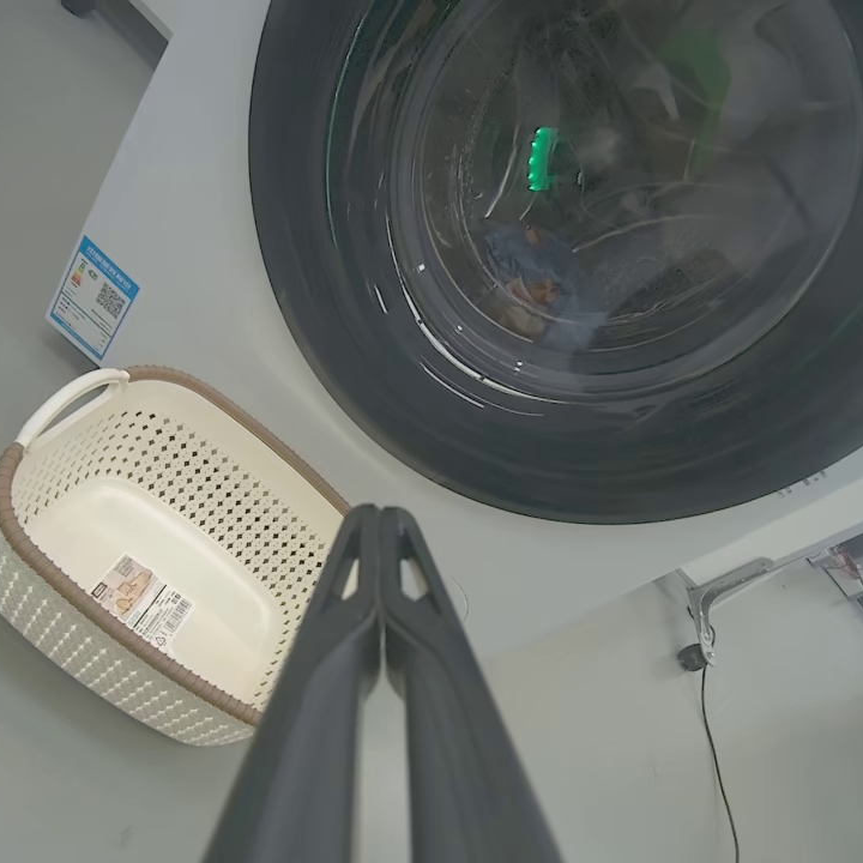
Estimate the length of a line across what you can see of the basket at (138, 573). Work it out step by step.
True span: about 24.1 cm
Edge pixels: (73, 676), (243, 412)
Apparent span = sqrt((243 - 73)^2 + (676 - 412)^2) = 314 px
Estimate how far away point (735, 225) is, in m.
0.374
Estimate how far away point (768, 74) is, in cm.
32.8
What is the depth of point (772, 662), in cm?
155.5
